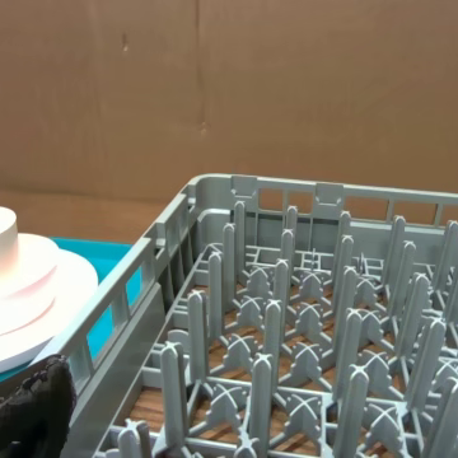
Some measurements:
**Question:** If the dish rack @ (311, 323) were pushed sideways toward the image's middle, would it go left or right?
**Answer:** Left

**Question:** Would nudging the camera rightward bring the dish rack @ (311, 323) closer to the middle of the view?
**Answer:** Yes

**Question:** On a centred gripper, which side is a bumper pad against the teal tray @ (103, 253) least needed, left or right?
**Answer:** Right

